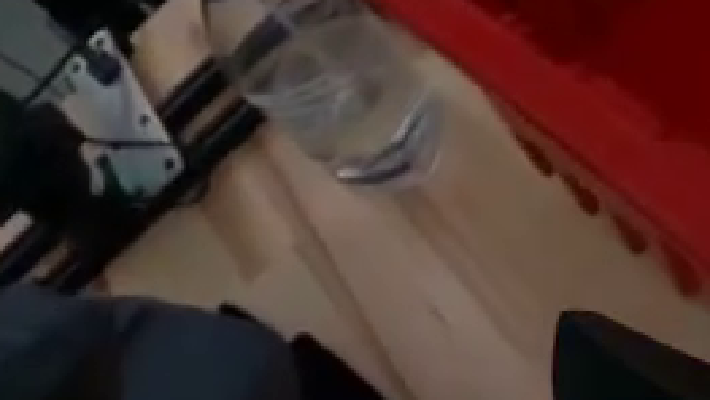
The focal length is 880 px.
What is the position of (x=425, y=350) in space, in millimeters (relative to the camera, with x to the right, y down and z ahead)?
(39, 86, 510)

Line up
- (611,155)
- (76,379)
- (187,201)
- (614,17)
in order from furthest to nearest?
(187,201) → (614,17) → (611,155) → (76,379)

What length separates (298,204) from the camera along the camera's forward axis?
595 mm

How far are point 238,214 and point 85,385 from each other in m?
0.532

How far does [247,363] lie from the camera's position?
451mm

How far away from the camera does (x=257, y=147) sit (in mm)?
632

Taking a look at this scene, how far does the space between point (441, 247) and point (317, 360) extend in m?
0.101

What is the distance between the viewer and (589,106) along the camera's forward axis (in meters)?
0.254

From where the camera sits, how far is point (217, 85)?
2.139 ft

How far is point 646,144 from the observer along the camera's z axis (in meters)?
0.242

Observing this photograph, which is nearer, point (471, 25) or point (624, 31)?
point (471, 25)

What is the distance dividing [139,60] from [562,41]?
38.5 centimetres

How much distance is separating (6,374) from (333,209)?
19.59 inches

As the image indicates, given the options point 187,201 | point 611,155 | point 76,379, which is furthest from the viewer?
point 187,201

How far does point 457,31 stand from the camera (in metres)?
0.286

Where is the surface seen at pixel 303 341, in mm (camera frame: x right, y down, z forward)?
(-33, 87, 540)

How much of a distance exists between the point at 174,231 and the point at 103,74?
0.518ft

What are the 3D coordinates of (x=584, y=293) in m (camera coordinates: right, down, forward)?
(0.120, 0.050, 0.481)

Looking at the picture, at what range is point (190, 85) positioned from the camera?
66.1cm

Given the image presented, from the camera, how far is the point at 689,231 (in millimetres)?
228

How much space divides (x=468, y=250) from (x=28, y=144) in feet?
0.940

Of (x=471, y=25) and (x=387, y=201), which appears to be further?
(x=387, y=201)

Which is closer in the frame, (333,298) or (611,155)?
(611,155)
